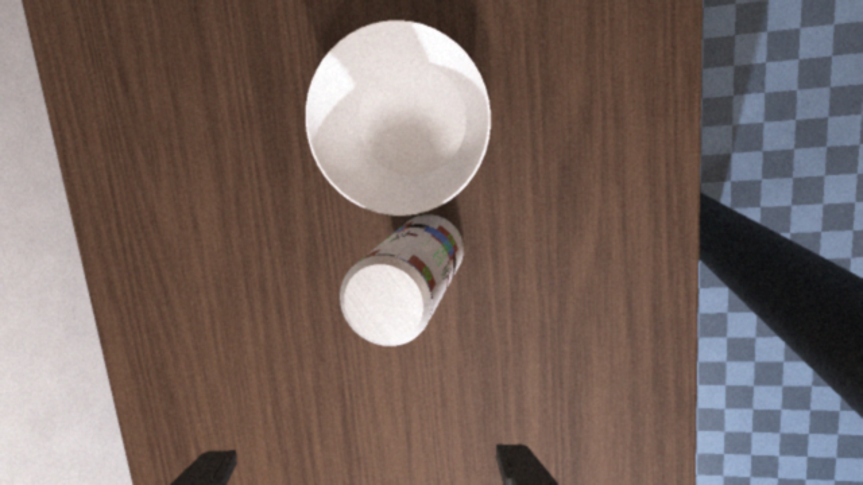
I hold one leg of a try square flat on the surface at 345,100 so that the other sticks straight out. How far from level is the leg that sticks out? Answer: Approximately 32 deg.
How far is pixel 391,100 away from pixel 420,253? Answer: Approximately 14.0 centimeters.
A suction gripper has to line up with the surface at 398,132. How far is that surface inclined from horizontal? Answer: Approximately 0 deg.
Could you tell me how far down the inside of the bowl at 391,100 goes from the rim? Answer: Approximately 4.6 centimeters.
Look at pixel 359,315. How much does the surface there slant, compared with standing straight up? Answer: Approximately 90 deg.
